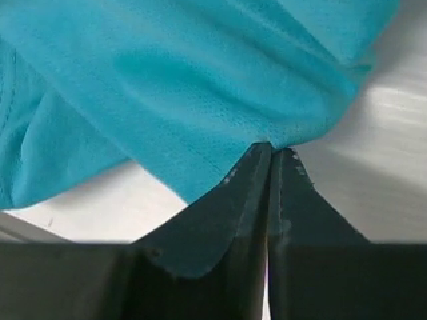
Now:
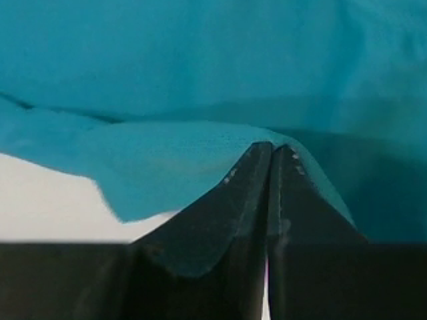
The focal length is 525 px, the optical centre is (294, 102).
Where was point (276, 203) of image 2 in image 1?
on the gripper
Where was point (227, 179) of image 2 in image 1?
on the gripper
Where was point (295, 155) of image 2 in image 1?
on the gripper
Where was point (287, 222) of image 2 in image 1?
on the gripper
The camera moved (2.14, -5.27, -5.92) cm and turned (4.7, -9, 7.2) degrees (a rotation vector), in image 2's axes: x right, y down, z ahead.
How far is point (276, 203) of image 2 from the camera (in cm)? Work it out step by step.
In image 1: it moves with the camera, so can't triangulate
Estimated depth ≈ 10.2 cm
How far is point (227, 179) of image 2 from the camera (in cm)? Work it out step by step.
In image 1: it moves with the camera, so can't triangulate
Estimated depth ≈ 11.6 cm
